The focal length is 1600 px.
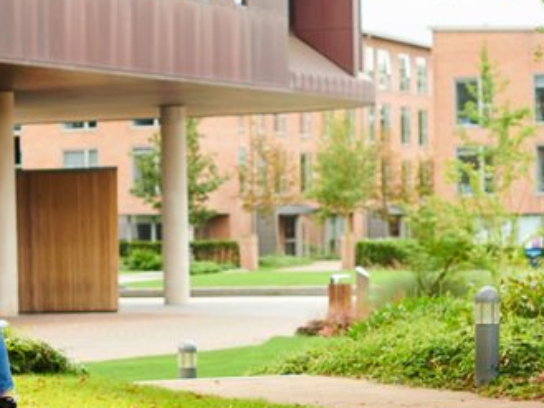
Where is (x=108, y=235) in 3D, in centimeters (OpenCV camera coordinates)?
(-367, 70, 3585)

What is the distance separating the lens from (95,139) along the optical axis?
7615 cm

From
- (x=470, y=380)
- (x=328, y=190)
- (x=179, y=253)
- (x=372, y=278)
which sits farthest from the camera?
(x=328, y=190)

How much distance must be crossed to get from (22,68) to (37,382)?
16.9 metres

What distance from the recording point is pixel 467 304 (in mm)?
19822

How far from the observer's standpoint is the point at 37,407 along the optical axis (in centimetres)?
1092

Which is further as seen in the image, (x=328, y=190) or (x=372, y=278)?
(x=328, y=190)

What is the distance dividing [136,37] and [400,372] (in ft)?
59.6

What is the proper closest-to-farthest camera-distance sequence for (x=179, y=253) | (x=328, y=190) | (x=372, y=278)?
1. (x=372, y=278)
2. (x=179, y=253)
3. (x=328, y=190)

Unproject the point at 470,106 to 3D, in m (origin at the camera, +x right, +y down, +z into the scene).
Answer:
(6.17, -3.04, 49.78)

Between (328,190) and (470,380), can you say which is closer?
(470,380)

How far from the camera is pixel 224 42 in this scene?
33822 mm

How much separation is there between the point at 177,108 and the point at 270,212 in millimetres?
35091

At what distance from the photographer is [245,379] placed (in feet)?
49.3

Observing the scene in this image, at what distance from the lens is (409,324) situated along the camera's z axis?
18.5 meters

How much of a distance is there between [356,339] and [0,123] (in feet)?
57.9

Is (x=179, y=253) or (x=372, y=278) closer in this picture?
(x=372, y=278)

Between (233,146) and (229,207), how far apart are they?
3074mm

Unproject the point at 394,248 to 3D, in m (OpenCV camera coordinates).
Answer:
(4.43, 1.61, 58.06)

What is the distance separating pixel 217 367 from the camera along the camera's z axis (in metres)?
19.0

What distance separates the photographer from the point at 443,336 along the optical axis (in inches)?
613

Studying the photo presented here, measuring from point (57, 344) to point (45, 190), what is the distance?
12.1 meters

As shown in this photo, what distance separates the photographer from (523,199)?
68.2 m
